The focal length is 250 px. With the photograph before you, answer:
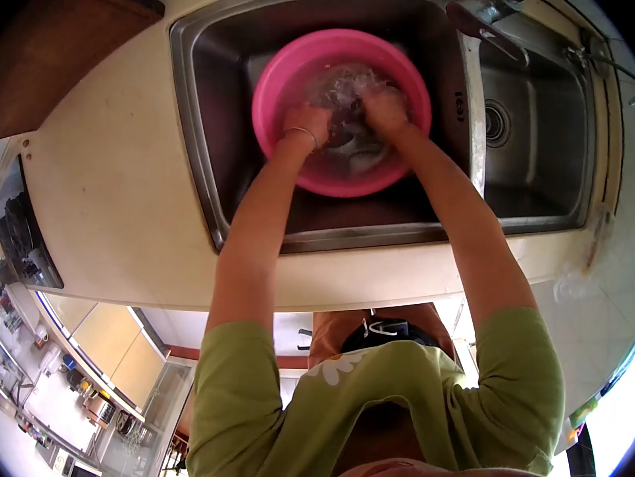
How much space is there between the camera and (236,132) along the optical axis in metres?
0.39

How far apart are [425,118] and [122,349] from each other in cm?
200.8

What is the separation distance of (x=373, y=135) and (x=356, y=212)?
14.6cm

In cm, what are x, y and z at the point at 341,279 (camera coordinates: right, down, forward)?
(3.3, 5.7, 33.5)

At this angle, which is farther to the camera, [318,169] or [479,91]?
[318,169]

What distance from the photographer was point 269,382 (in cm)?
18.4

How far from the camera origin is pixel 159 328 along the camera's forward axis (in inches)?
64.31

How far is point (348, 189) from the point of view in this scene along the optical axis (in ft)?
1.34

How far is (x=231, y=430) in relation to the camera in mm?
135

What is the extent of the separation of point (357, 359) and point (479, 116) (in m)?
0.35

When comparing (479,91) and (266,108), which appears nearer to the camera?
(479,91)

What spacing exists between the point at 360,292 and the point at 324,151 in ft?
0.81

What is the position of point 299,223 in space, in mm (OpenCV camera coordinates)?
(-30, -25, 413)

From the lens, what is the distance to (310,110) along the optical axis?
13.68 inches

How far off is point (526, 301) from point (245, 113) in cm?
49.1

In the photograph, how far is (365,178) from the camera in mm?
409

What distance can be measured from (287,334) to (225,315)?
4.255 feet

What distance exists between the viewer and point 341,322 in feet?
1.81

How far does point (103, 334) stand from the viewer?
105.3cm

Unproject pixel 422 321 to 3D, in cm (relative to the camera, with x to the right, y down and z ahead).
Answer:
(25.4, 19.8, 52.7)
